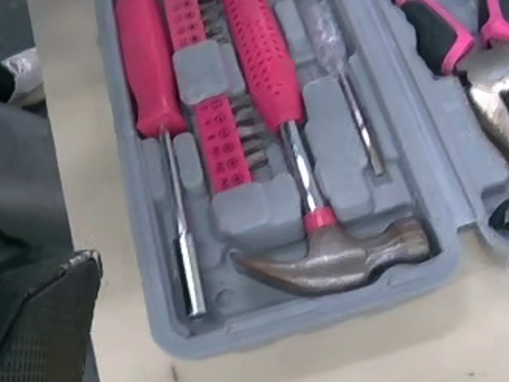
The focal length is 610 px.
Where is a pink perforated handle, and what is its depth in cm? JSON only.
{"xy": [267, 64], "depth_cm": 27.0}
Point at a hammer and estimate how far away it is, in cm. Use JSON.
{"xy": [340, 261], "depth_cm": 22.9}
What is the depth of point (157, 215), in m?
0.256
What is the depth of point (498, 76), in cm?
24.6
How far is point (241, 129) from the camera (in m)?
0.264
